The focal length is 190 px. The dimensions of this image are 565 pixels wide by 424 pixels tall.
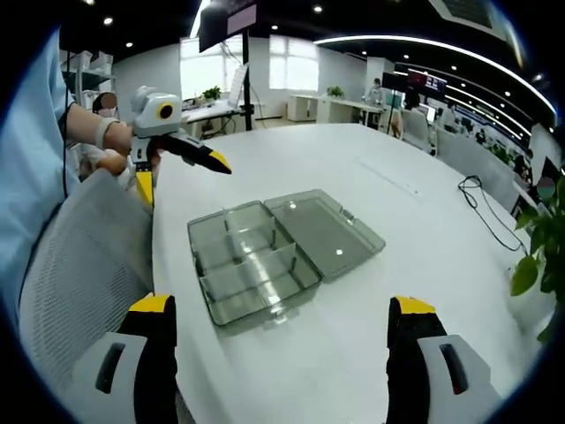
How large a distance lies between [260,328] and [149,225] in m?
0.285

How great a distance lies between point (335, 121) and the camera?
339.5 centimetres

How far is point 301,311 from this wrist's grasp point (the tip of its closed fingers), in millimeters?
84

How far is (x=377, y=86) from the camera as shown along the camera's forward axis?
2872 mm

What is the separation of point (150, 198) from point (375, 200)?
400 mm

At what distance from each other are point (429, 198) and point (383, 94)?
12.177 feet

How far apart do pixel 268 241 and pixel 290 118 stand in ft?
15.872

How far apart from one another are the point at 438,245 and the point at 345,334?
0.256m

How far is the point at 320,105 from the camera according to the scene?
3.333 m

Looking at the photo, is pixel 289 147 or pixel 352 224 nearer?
pixel 352 224

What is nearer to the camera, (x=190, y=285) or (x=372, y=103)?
(x=190, y=285)

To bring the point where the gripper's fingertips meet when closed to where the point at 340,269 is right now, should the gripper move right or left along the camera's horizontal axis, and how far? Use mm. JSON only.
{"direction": "right", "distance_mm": 62}

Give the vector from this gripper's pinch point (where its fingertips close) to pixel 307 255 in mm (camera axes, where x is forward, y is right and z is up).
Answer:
(76, 23, 18)

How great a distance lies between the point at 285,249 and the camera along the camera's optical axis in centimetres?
20.2

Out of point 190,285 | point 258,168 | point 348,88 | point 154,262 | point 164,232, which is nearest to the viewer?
point 190,285

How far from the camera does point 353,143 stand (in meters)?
0.696

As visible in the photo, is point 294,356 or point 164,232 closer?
point 294,356

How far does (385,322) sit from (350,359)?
63 mm

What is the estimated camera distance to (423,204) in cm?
36.3

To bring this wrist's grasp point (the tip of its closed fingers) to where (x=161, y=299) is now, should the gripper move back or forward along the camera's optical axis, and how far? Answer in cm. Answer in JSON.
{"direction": "back", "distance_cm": 4.1}

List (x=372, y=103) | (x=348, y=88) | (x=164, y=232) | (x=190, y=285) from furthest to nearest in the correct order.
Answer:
(x=348, y=88), (x=372, y=103), (x=164, y=232), (x=190, y=285)

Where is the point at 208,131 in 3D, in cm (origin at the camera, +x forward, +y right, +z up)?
(301.2, -137.1, 156.4)

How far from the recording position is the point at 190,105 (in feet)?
8.227

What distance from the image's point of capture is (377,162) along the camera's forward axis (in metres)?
0.546

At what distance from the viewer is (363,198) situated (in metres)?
0.373

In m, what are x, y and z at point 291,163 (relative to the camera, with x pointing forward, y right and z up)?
(0.501, 0.024, 0.143)

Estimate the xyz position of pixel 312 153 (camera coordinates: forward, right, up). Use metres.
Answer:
(0.571, 0.096, 0.200)
